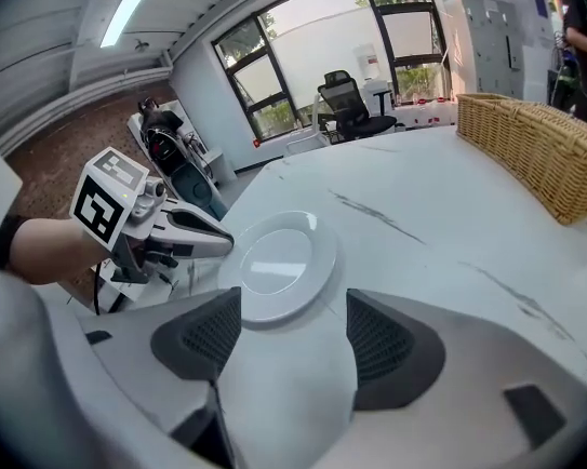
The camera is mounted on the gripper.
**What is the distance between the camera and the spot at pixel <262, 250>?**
22.6cm

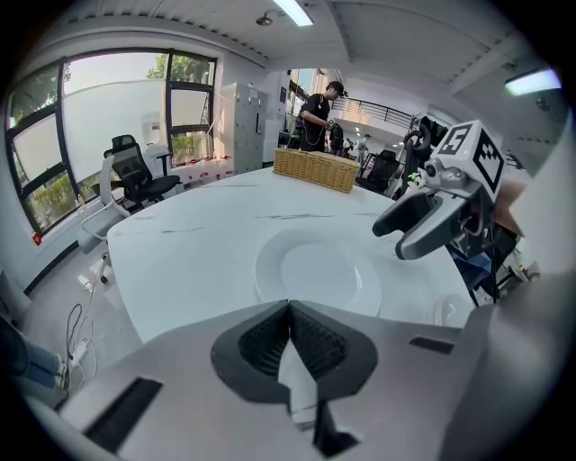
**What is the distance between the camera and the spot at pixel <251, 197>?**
30.7cm

